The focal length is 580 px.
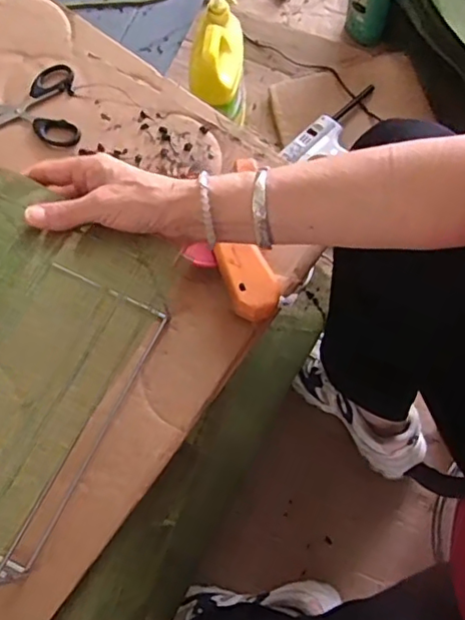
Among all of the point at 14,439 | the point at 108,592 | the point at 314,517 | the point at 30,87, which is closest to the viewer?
the point at 14,439

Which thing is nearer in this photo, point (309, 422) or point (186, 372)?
point (186, 372)

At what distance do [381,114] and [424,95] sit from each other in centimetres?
8.2

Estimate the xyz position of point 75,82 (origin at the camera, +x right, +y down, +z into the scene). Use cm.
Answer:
(-17.0, -24.8, 64.5)

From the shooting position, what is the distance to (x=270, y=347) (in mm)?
839

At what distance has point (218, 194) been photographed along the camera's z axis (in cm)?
41.4

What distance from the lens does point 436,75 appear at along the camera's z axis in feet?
3.106

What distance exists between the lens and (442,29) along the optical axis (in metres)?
0.900

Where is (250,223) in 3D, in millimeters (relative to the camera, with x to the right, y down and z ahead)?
(14, -64, 425)

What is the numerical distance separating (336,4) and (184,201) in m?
0.899

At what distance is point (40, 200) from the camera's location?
441mm

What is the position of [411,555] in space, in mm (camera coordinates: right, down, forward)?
(246, 338, 773)

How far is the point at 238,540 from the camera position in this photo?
795mm

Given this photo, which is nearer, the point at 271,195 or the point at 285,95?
the point at 271,195

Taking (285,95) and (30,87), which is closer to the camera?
(30,87)

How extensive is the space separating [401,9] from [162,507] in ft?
2.911

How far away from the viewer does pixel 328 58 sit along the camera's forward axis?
102.8cm

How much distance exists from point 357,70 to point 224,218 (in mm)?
733

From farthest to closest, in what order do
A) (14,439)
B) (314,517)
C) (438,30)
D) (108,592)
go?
1. (438,30)
2. (314,517)
3. (108,592)
4. (14,439)

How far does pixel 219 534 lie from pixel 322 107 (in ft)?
2.357

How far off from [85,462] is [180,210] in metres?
0.247

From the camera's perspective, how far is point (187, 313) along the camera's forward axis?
0.554 metres

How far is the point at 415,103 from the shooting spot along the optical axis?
0.986 meters
